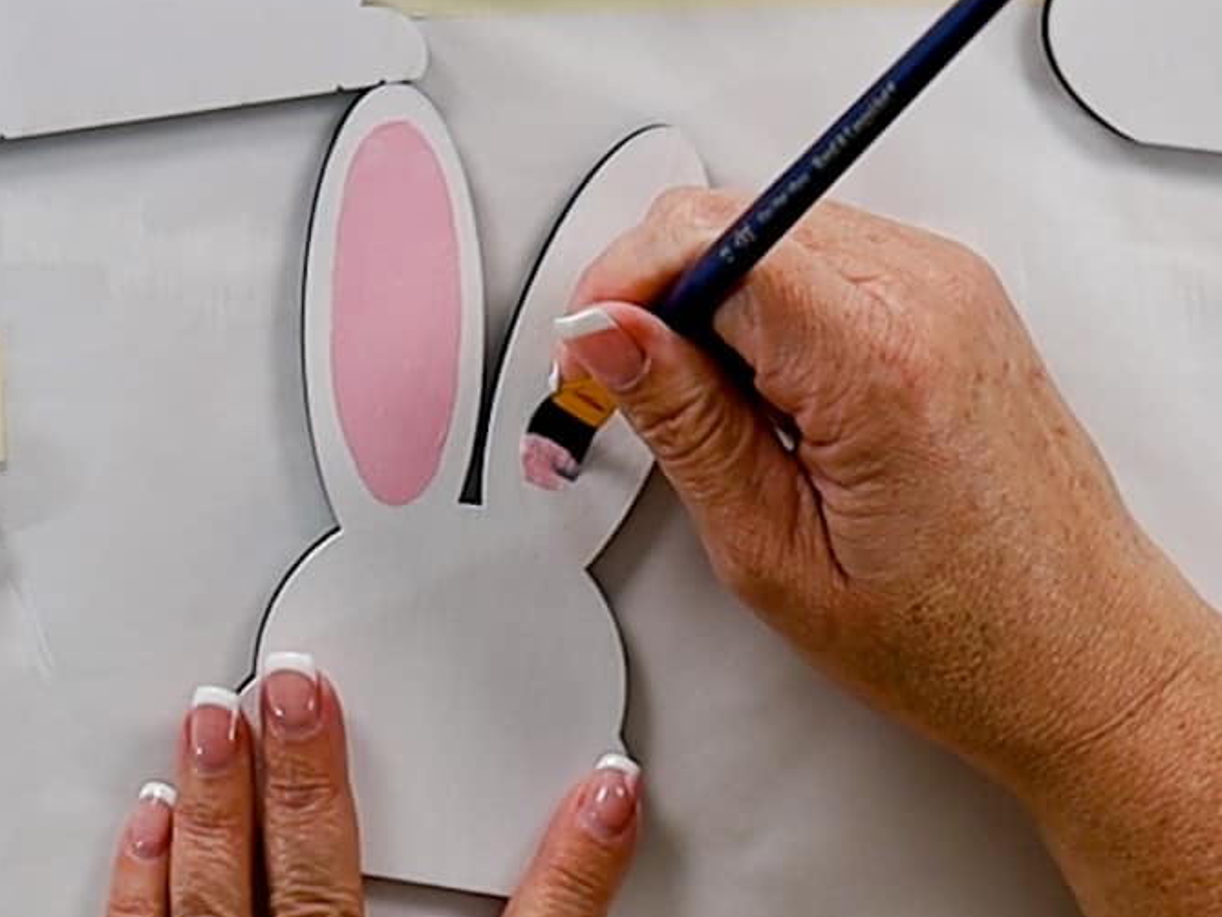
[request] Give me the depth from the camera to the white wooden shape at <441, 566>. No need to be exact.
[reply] The image puts the white wooden shape at <441, 566> at a depth of 578 mm.
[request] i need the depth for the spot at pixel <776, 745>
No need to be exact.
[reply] The spot at pixel <776, 745> has a depth from the camera of 578 mm.
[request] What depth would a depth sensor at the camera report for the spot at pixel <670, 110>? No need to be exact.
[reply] The distance from the camera to the spot at pixel <670, 110> is 573 mm.
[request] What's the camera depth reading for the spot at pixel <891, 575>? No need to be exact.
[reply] Looking through the camera, the spot at pixel <891, 575> is about 538 mm away.
